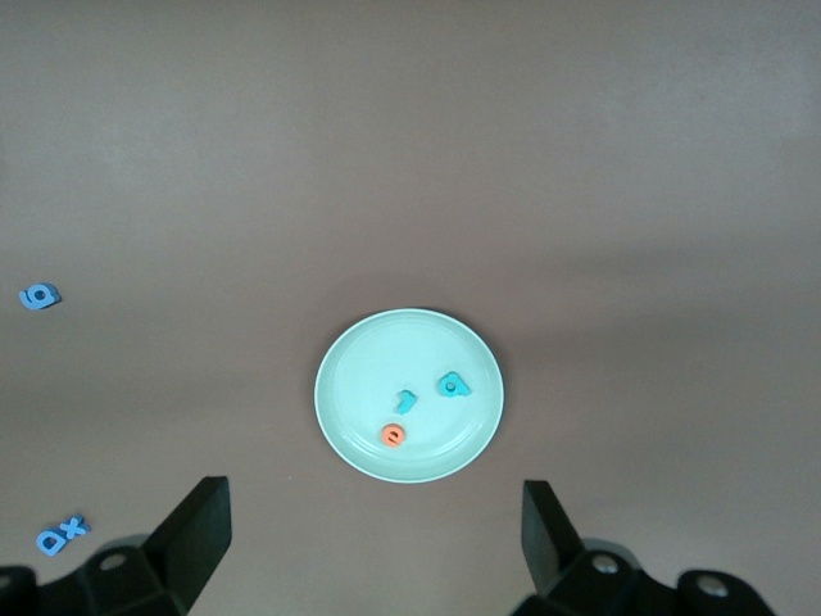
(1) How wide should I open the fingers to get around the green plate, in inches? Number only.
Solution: 7.9
